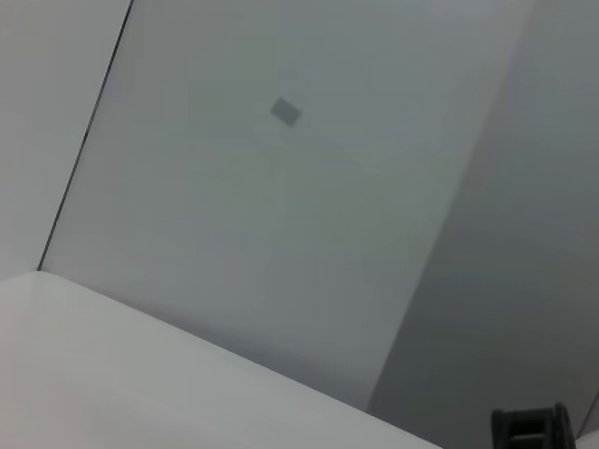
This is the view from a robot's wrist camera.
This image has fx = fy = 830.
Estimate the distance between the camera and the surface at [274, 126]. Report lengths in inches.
34.1
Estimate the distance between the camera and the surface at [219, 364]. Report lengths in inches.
33.4
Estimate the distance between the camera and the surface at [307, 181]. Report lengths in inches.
34.5
